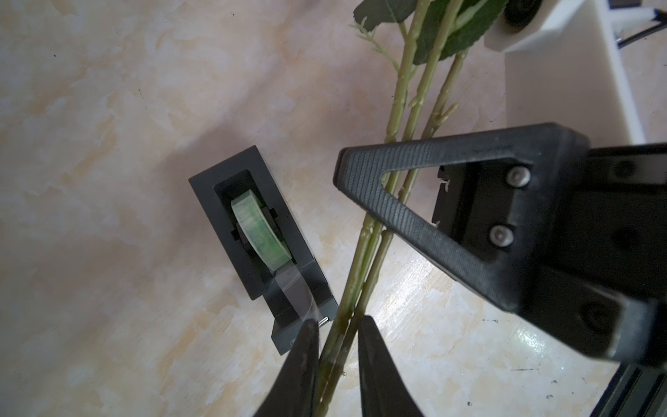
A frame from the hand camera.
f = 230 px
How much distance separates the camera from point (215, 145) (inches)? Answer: 7.5 in or so.
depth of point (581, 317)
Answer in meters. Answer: It's about 0.073 m away.
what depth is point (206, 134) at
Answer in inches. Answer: I'd estimate 7.5 in.
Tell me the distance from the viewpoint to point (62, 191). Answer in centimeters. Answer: The depth is 17.1 cm.
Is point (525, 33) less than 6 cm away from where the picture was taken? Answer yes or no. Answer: No
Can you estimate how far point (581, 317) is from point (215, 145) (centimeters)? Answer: roughly 22.5 cm
